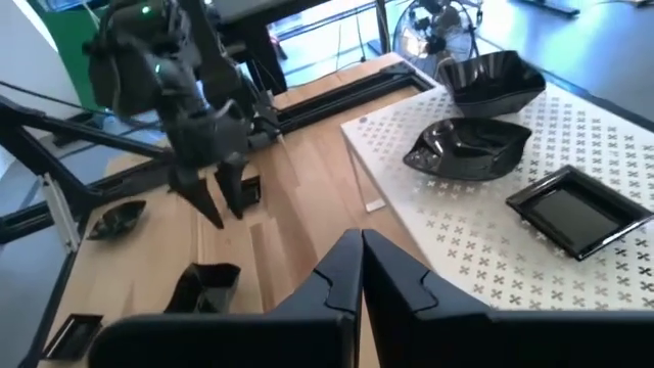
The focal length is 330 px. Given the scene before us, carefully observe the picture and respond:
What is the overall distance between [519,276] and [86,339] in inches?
21.08

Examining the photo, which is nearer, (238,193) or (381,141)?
(381,141)

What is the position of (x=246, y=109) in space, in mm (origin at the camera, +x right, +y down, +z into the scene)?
(-171, -146, 652)

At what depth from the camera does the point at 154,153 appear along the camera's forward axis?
2.132ft

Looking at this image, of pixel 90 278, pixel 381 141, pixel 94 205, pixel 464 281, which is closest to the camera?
pixel 464 281

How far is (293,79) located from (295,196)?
2.537m

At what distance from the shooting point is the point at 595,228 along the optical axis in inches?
8.95

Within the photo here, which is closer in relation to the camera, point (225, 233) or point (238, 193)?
point (238, 193)

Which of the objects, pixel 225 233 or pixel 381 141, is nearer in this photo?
pixel 381 141

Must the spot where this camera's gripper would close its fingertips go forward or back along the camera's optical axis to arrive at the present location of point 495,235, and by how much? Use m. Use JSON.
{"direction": "forward", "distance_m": 0.141}

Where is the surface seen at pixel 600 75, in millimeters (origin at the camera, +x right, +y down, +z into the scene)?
(1593, -648, 1951)

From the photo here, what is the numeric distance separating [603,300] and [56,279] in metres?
0.723

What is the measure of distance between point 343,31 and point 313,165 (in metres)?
3.125

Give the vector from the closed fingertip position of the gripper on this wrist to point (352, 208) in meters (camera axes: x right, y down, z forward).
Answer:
(0.019, 0.019, 0.404)

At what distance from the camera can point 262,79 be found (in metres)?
1.093

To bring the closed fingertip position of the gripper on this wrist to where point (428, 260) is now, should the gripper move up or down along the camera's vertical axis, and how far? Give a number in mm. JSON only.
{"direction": "down", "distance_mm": 39}

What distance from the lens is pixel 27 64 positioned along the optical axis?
2.652 m

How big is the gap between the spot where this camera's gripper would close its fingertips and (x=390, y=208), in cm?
19.5

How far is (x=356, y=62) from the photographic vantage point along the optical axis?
2.835 m

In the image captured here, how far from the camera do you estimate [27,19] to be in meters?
2.638

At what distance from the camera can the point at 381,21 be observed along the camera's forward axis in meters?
2.588

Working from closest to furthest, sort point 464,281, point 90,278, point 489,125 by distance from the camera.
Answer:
1. point 464,281
2. point 489,125
3. point 90,278

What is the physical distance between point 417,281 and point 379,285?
0.013 metres

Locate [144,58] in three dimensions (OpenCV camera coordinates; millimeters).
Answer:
(-177, -117, 306)

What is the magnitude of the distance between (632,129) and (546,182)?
11.3cm

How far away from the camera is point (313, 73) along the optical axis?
9.541ft

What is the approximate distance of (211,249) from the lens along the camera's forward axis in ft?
1.698
